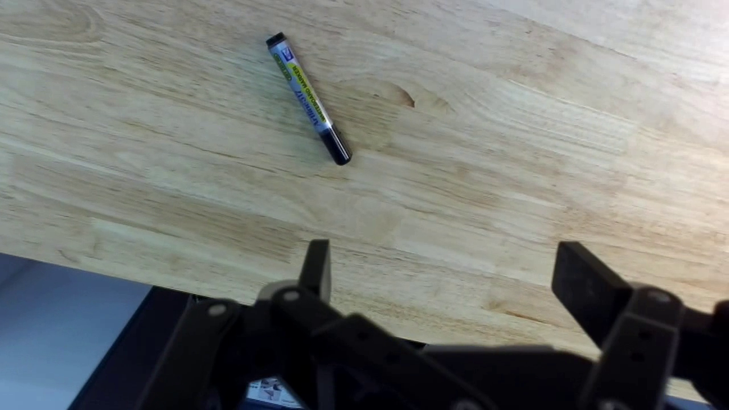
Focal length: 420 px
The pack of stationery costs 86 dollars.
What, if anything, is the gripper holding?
The gripper is not holding anything.

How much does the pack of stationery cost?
86 dollars

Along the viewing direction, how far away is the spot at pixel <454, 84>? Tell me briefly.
Maybe 38.8cm.

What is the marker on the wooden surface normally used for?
It is used for writing or drawing, typically on a whiteboard.

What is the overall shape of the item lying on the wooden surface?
A long, thin cylinder

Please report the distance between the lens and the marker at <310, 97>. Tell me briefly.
36.9cm.

